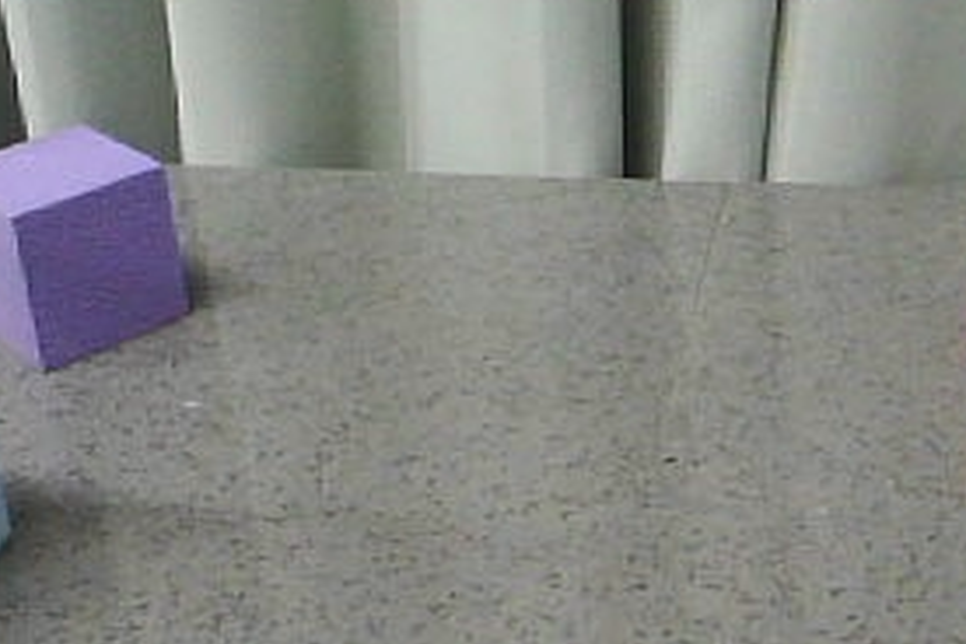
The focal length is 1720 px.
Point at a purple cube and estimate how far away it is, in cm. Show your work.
Position in the image: (68, 239)
Endpoints: (42, 139), (94, 350)
Size in pixels = sqrt((94 - 42)^2 + (350 - 139)^2) = 217 px
Real size ≈ 7.8 cm
Distance from the camera = focal length * real size / size in pixels = 1720 * 7.8 / 217 = 61.8 cm
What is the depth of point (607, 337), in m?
0.585
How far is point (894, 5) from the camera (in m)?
0.646
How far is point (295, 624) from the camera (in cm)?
46.1
